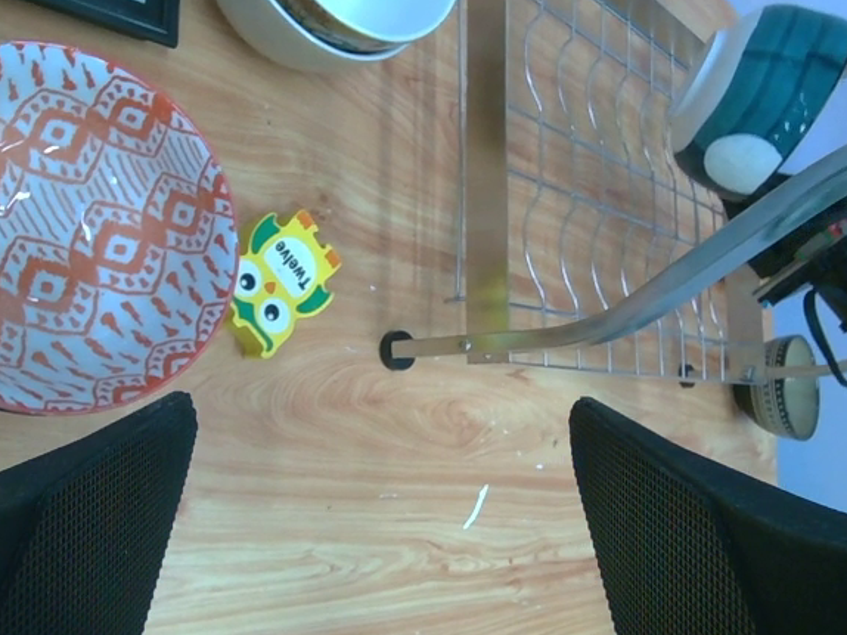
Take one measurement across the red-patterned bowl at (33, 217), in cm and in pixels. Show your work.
Real span ≈ 11.4 cm
Edges: (33, 43), (33, 412)
Span in pixels = 412 - 43 = 369 px
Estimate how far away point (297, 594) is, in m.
0.324
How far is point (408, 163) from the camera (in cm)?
39.7
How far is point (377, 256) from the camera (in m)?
0.376
